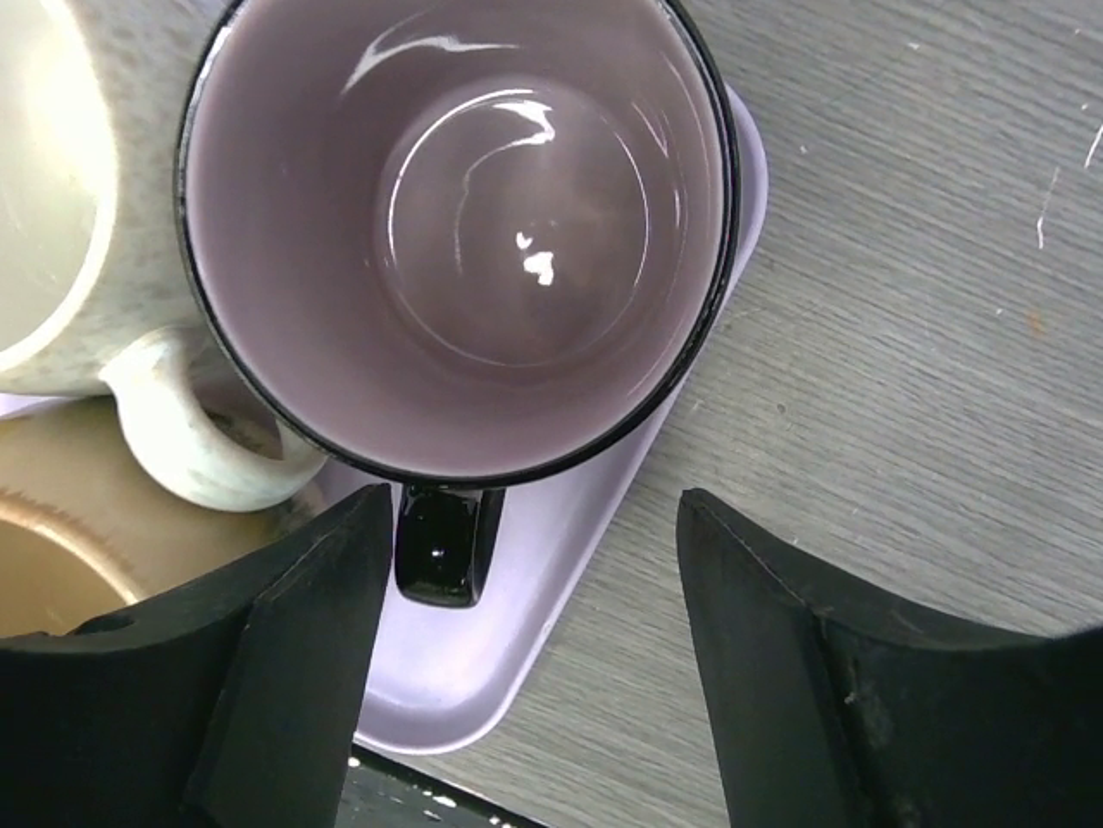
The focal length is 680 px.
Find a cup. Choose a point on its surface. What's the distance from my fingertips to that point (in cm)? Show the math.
Where the fingertips would meet: pixel (532, 503), depth ≈ 14.9 cm
Cup: pixel (461, 211), depth ≈ 18.2 cm
Forward = object depth − fingertip depth = 18.2 − 14.9 = 3.3 cm
Right of the fingertips ≈ -2.0 cm
Down from the fingertips ≈ -7.4 cm
Straight-line distance = √(forward² + right² + down²) = √(3.3² + (-2.0)² + (-7.4)²) = 8.3 cm
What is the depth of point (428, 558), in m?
0.13
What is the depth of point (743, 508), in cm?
20.3
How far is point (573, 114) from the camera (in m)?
0.17
